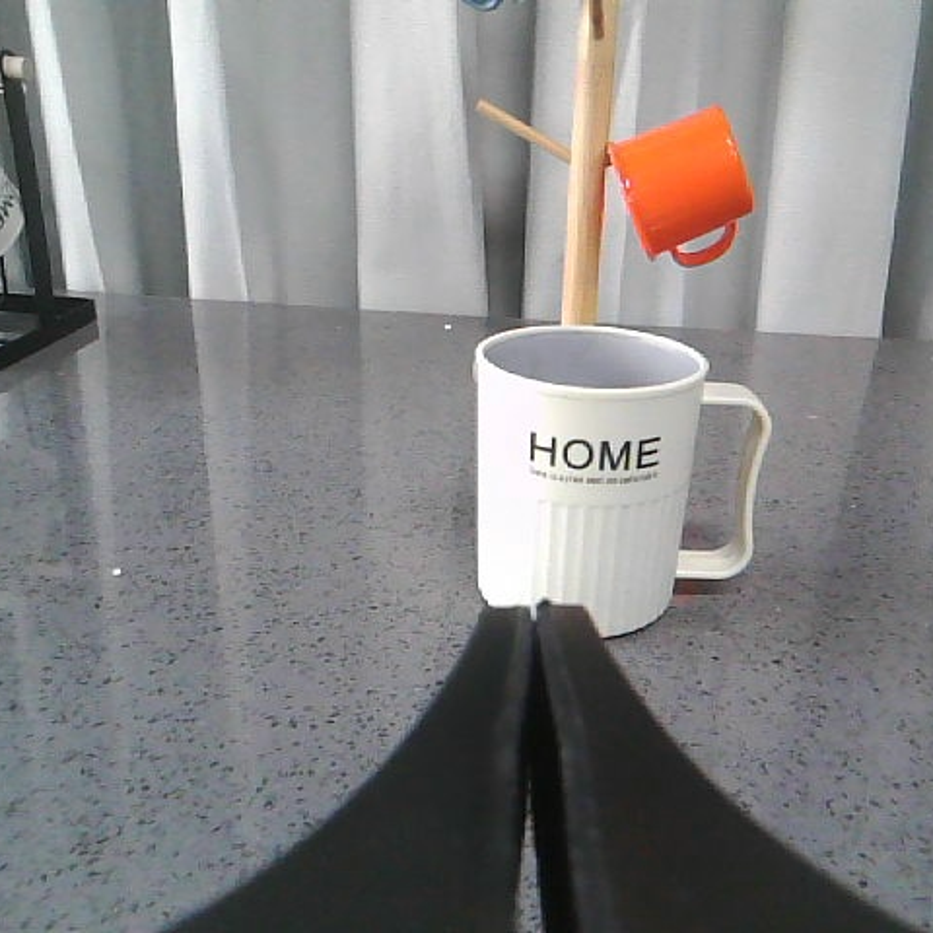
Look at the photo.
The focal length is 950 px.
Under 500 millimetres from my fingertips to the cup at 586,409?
Yes.
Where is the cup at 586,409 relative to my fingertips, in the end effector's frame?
Right by 13 millimetres; down by 26 millimetres; forward by 192 millimetres.
